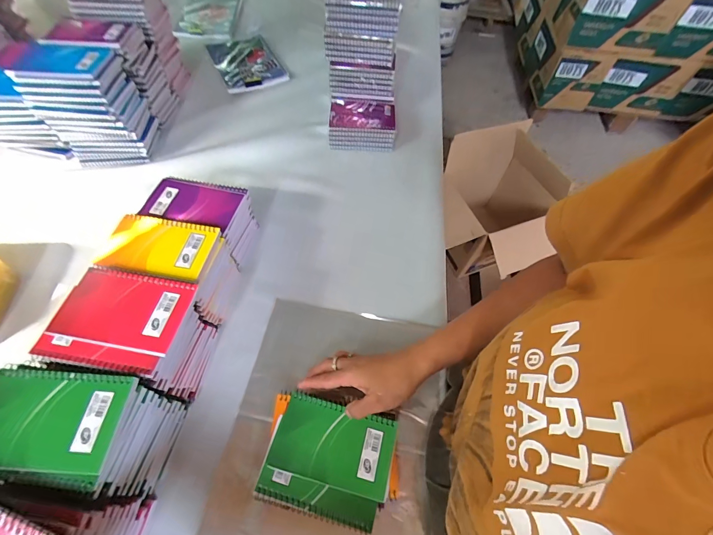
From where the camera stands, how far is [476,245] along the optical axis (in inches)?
42.85

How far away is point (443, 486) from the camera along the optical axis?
1.133 feet

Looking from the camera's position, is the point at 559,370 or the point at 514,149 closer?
the point at 559,370

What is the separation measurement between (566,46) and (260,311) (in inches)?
78.44

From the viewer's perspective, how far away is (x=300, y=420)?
394 millimetres

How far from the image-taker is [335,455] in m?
0.38

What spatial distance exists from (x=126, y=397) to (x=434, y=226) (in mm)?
497

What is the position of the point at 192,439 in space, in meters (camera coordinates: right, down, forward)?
(-0.202, 0.211, 0.413)

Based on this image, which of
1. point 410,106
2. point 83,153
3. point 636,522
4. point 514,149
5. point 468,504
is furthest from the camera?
point 514,149

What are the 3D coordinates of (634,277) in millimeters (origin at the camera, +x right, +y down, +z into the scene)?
(160, 6, 194)

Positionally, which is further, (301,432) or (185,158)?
(185,158)

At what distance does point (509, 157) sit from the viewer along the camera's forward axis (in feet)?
3.90

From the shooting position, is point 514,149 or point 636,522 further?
point 514,149

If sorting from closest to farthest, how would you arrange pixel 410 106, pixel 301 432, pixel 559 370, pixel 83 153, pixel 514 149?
pixel 559 370 → pixel 301 432 → pixel 83 153 → pixel 410 106 → pixel 514 149

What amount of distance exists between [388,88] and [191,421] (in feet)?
2.22

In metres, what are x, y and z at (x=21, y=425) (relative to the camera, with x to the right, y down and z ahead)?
(-0.302, 0.143, 0.304)

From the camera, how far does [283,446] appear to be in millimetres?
379

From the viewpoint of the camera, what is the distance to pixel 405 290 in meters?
0.54

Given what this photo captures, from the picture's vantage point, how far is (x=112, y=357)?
341 mm

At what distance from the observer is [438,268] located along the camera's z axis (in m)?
0.56

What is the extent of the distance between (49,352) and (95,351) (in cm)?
4.6

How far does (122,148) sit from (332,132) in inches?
15.33

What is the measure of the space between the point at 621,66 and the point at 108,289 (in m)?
2.29
